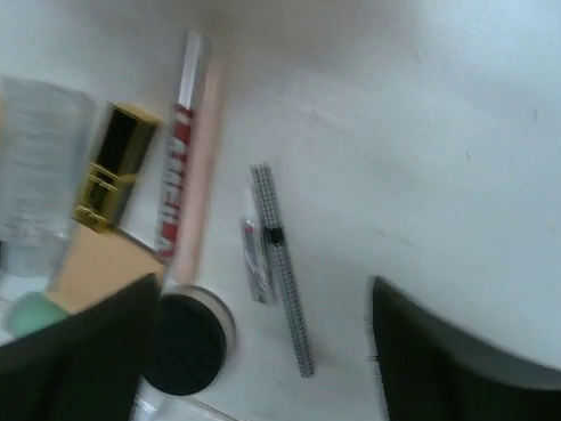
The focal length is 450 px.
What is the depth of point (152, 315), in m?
0.144
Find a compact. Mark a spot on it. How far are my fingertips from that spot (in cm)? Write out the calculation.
Where the fingertips would meet: pixel (263, 284), depth ≈ 14.9 cm
Compact: pixel (194, 325), depth ≈ 25.7 cm
Forward = object depth - fingertip depth = 25.7 - 14.9 = 10.8 cm
Right of the fingertips ≈ -4.4 cm
Down from the fingertips ≈ 3.6 cm
Total distance = √(forward² + right² + down²) = √(10.8² + (-4.4)² + 3.6²) = 12.2 cm
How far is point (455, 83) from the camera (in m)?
0.225
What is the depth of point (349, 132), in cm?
24.1
